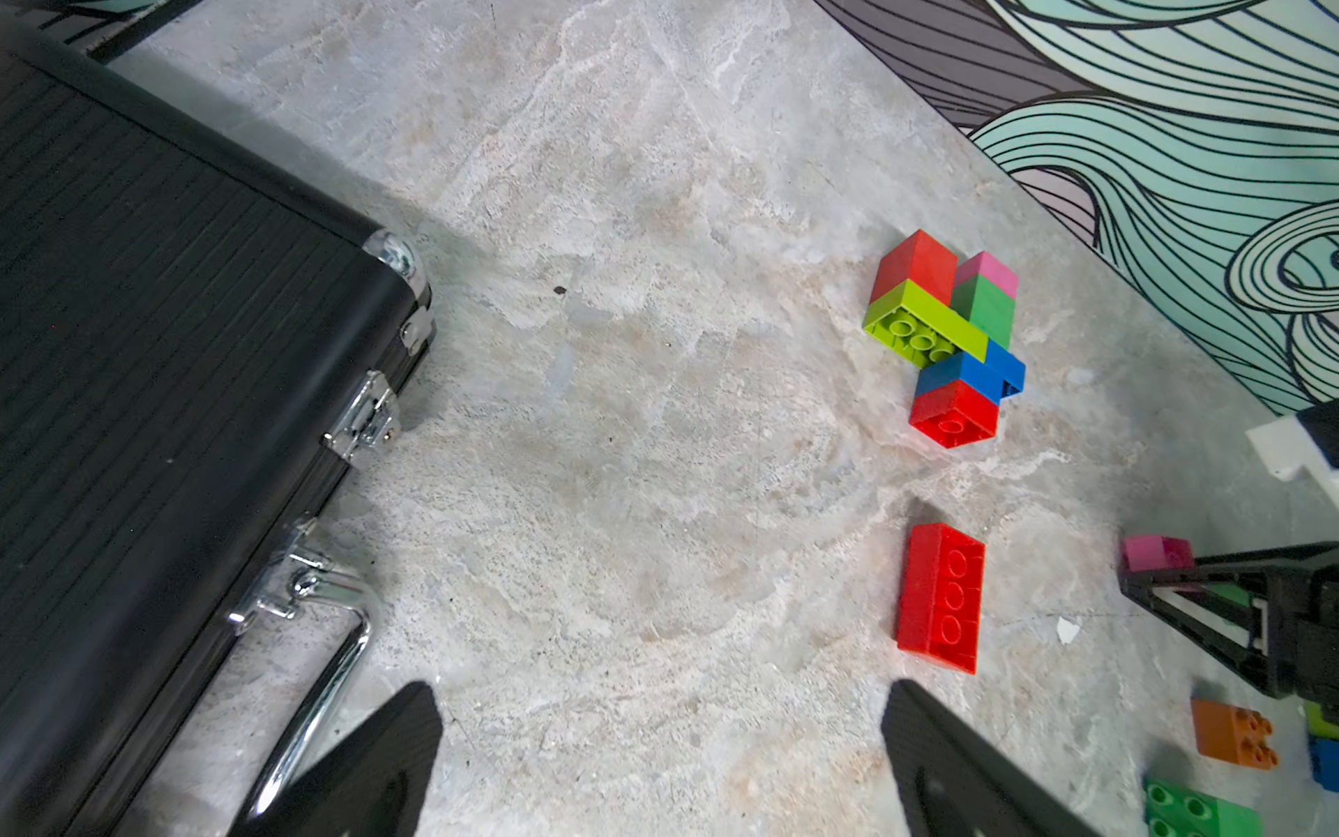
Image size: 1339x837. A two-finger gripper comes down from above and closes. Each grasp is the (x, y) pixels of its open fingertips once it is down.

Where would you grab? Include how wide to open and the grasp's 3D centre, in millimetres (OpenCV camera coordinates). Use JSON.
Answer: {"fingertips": [[868, 613], [985, 585]], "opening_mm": 88, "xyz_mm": [149, 88, 258]}

